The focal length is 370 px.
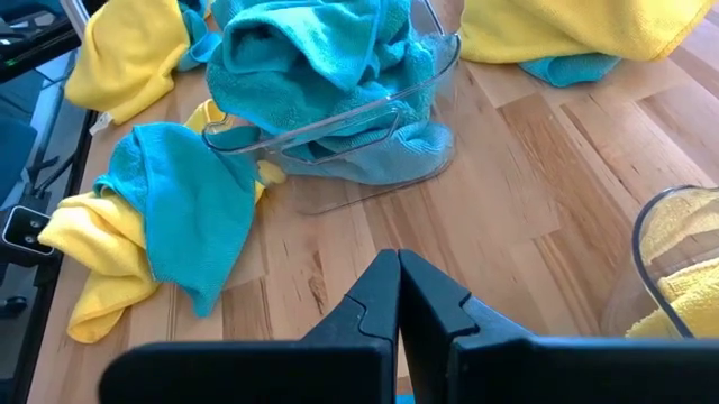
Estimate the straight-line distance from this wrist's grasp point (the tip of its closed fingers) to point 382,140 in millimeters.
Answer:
173

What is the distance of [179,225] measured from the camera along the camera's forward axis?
299 mm

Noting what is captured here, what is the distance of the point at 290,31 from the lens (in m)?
0.22

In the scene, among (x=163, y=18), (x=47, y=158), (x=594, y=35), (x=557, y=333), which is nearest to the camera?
(x=557, y=333)

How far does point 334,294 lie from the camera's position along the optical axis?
0.27 m

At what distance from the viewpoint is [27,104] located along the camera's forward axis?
2.37 meters

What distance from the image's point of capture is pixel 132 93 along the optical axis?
46.6 cm

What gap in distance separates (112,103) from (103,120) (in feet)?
0.08

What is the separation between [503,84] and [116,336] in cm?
39.8

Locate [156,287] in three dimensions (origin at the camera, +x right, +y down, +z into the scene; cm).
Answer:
(-18.4, 7.5, 31.8)

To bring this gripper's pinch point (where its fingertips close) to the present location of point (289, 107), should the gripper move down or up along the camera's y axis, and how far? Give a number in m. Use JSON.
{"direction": "up", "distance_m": 0.085}

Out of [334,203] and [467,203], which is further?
[334,203]

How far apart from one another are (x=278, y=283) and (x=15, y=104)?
300.5 centimetres

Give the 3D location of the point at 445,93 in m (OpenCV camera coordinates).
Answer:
(0.073, -0.100, 0.333)

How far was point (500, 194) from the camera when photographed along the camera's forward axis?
0.887ft

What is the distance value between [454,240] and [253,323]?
0.537 feet

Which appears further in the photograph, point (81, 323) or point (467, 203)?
point (81, 323)

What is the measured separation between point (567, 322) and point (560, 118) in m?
0.16

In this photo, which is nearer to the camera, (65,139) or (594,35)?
(594,35)

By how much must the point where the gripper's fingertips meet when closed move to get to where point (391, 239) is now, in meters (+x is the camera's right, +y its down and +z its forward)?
(0.009, 0.009, 0.169)

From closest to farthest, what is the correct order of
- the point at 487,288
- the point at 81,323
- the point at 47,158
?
the point at 487,288, the point at 81,323, the point at 47,158

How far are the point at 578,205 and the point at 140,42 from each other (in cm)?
52.5

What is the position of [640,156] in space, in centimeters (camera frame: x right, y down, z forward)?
(19.3, -3.3, 25.3)

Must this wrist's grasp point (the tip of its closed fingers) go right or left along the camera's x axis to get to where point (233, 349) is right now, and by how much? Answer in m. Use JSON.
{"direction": "left", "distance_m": 0.023}

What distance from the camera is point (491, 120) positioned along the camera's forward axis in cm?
30.4

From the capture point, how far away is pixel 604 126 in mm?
272

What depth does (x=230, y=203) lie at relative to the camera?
0.31 metres
